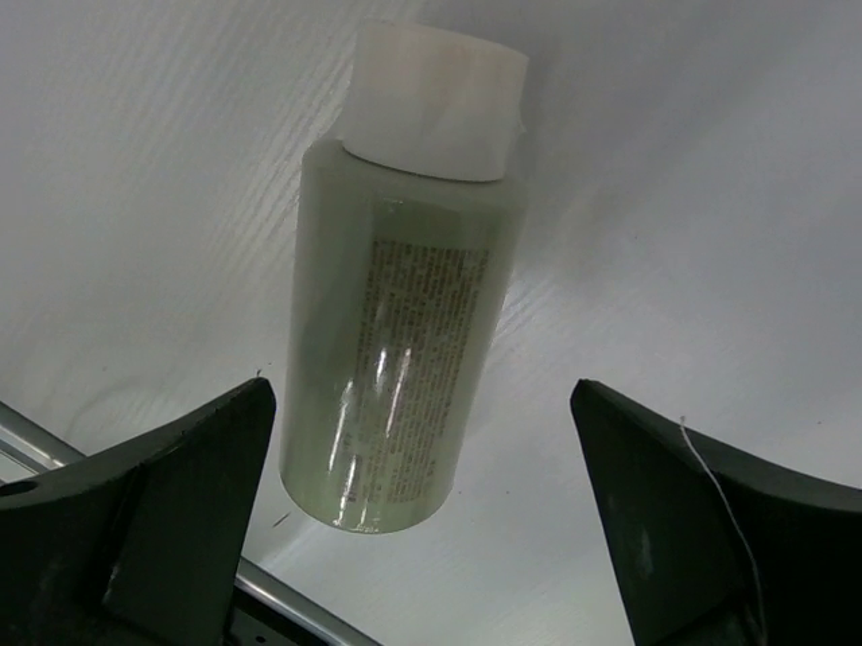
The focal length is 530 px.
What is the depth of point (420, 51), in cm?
12.5
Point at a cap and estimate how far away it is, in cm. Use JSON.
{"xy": [433, 108], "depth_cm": 13.0}
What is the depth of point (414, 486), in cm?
17.4
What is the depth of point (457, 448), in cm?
18.4
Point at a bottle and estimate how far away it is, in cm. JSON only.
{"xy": [411, 207], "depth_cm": 13.0}
